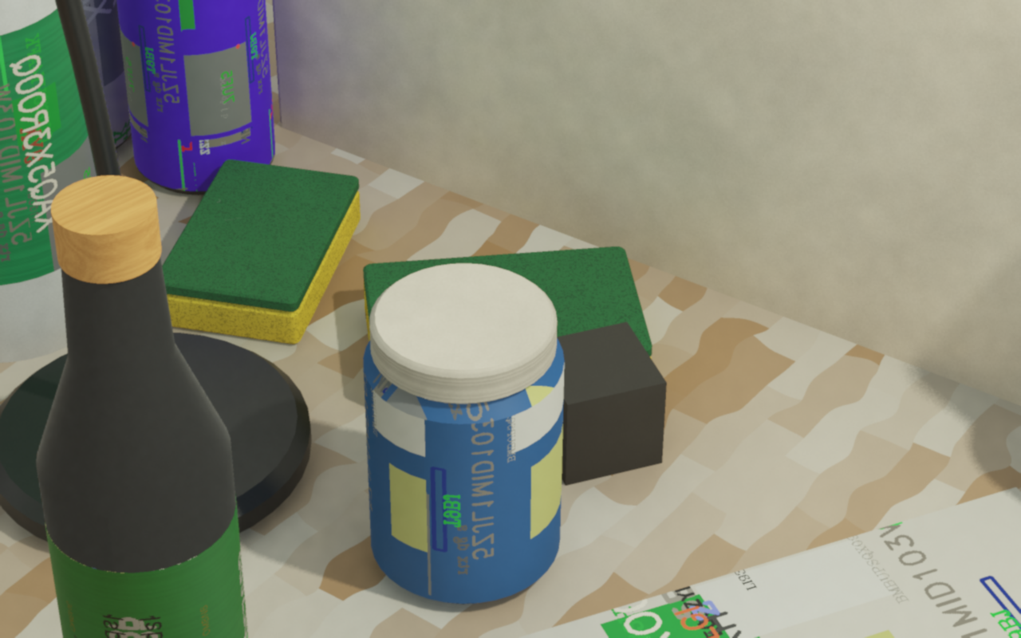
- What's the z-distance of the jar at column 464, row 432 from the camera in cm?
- ~81.4 cm
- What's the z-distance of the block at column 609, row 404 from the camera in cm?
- ~90.8 cm
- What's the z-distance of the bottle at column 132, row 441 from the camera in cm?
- ~69.8 cm
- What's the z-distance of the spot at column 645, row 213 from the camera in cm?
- ~102.8 cm
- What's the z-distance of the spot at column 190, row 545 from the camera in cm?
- ~72.1 cm
